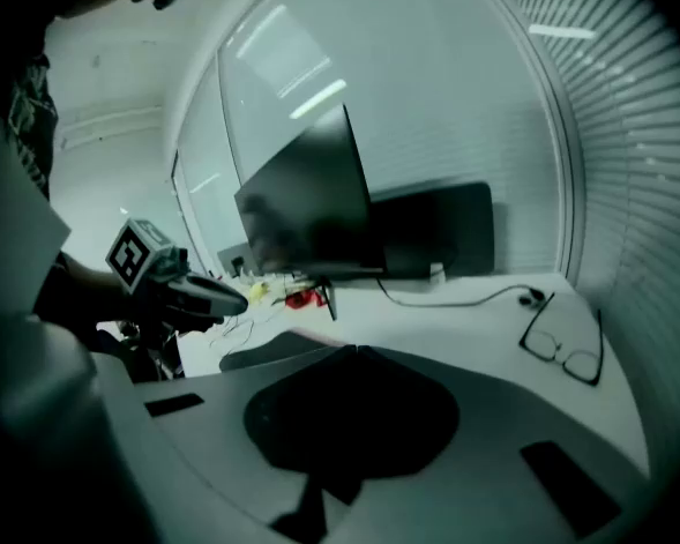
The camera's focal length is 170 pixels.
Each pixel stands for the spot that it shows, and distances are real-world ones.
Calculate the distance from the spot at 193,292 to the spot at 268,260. ~19.7 inches
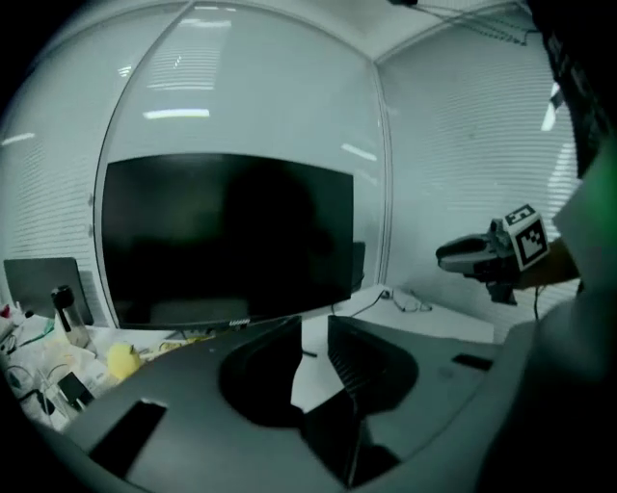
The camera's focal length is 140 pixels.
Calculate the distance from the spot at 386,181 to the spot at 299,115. ~22.4 inches
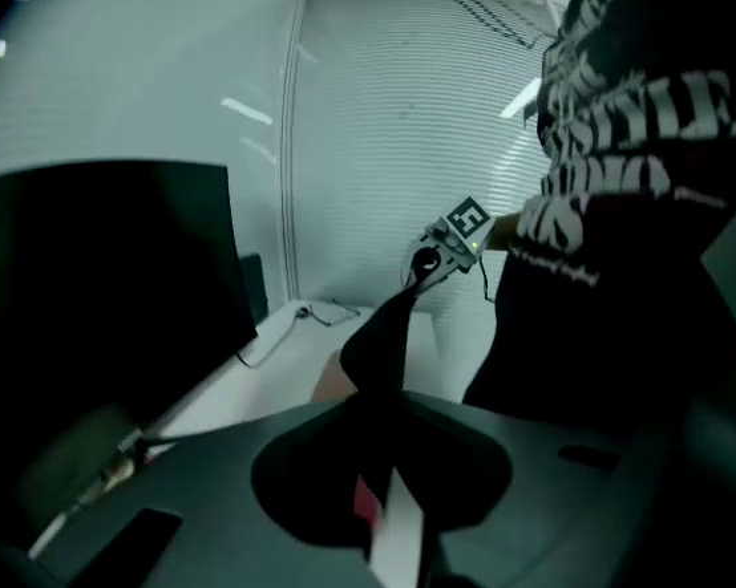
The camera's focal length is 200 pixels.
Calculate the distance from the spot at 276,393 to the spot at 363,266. ~22.2 inches
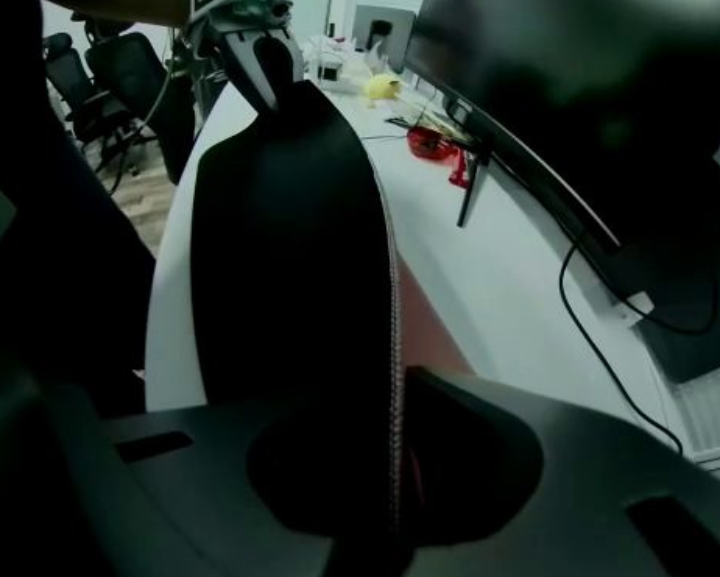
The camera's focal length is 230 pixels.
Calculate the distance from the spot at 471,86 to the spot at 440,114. ~10.1 inches
